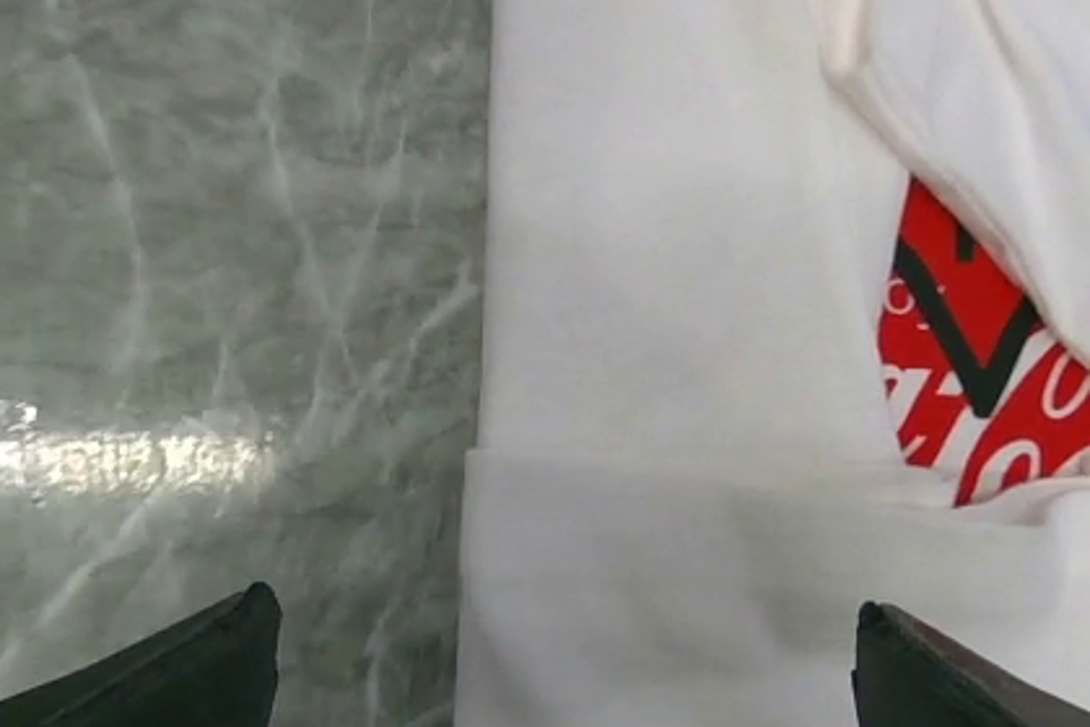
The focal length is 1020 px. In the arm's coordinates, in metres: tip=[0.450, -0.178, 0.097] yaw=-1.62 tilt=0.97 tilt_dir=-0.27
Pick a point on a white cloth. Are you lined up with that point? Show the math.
White cloth: at (696, 494)
Spot straight below the gripper: (465, 597)
Error right in the image ≈ 0.055 m
Error up in the image ≈ 0.025 m
Image right, in the arm's axes = (cos(yaw), sin(yaw)) = (cos(-1.62), sin(-1.62)) = (-0.049, -0.999)
Image up, in the arm's axes = (-sin(yaw), cos(yaw)) = (0.999, -0.049)
Move = error right · image right + error up · image up = 0.055 · (-0.049, -0.999) + 0.025 · (0.999, -0.049) = (0.022, -0.056) m
Goal = tip + move = (0.450, -0.178) + (0.022, -0.056) = (0.472, -0.234) m
Distance to move = √(0.022² + (-0.056)²) = 0.060 m
Lined up (within 0.02 m)? 0.060 ≥ 0.02, so no
